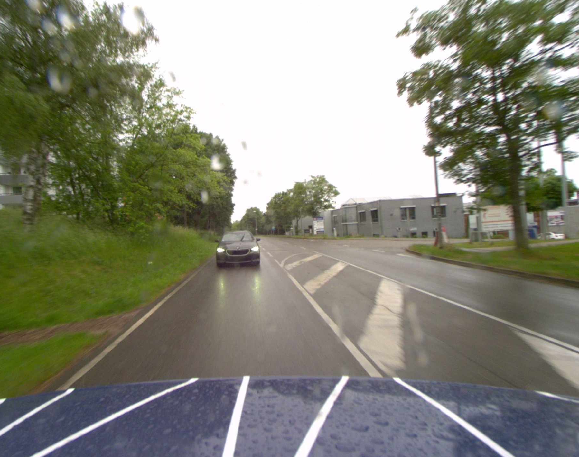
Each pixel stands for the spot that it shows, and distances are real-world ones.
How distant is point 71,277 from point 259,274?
5728 mm

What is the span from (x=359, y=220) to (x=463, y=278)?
42264mm

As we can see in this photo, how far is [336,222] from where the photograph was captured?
61257 mm

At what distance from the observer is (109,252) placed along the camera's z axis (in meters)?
11.4

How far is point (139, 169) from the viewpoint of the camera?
18.3 meters

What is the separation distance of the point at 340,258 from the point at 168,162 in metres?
12.7

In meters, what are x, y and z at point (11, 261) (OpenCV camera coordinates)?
(-7.04, 0.83, 6.44)

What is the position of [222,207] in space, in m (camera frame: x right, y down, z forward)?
(-10.71, -3.21, 44.71)

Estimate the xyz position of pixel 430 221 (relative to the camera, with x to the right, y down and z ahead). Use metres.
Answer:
(19.61, -1.06, 45.44)

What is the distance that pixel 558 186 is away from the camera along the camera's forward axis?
1979 cm

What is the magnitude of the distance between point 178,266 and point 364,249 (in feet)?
37.1

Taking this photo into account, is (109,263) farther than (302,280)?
Yes

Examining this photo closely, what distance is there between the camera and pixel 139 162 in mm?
16457

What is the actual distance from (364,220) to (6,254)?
161ft

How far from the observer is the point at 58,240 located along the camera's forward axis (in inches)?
361

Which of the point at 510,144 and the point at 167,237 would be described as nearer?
the point at 510,144

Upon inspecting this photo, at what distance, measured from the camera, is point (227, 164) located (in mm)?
40340

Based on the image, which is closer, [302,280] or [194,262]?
[302,280]

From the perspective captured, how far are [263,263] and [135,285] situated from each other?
6317mm

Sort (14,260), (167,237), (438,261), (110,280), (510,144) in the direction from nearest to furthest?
(14,260) → (110,280) → (510,144) → (438,261) → (167,237)

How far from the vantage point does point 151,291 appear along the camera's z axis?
24.4ft

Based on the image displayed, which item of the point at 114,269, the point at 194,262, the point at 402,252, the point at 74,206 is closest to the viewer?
the point at 114,269

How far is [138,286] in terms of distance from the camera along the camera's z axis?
8.10 meters
